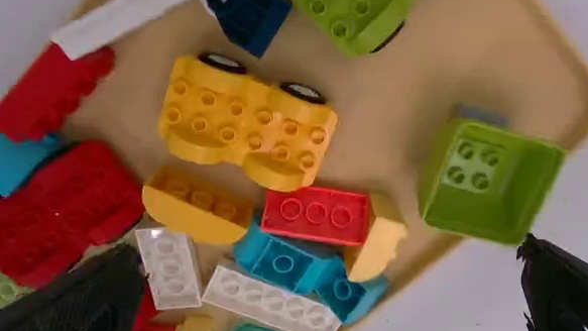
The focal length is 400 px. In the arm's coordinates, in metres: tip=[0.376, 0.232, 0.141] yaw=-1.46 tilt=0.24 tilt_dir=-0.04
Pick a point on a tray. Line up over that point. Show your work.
Tray: at (540, 68)
Going straight down, the gripper lands at: (324, 129)
Gap right in the image ~ 0.136 m
Gap up in the image ~ 0.032 m
Image right, in the arm's axes = (cos(yaw), sin(yaw)) = (cos(-1.46), sin(-1.46)) = (0.111, -0.994)
Image up, in the arm's axes = (-sin(yaw), cos(yaw)) = (0.994, 0.111)
Move = gap right * image right + gap up * image up = 0.136 * (0.111, -0.994) + 0.032 * (0.994, 0.111) = (0.047, -0.132) m
Target = tip + move = (0.376, 0.232) + (0.047, -0.132) = (0.423, 0.100) m
Length of the move = sqrt(0.047**2 + (-0.132)**2) = 0.140 m
Lined up before moving (within 0.02 m)? 0.140 >= 0.02, so no
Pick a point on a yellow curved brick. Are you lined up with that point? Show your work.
Yellow curved brick: at (199, 204)
Going straight down, the gripper lands at: (324, 129)
Gap right in the image ~ -0.075 m
Gap up in the image ~ -0.045 m
Image right, in the arm's axes = (cos(yaw), sin(yaw)) = (cos(-1.46), sin(-1.46)) = (0.111, -0.994)
Image up, in the arm's axes = (-sin(yaw), cos(yaw)) = (0.994, 0.111)
Move = gap right * image right + gap up * image up = -0.075 * (0.111, -0.994) + (-0.045) * (0.994, 0.111) = (-0.053, 0.070) m
Target = tip + move = (0.376, 0.232) + (-0.053, 0.070) = (0.323, 0.302) m
Length of the move = sqrt((-0.053)**2 + 0.070**2) = 0.088 m
Lined up (within 0.02 m)? 0.088 >= 0.02, so no
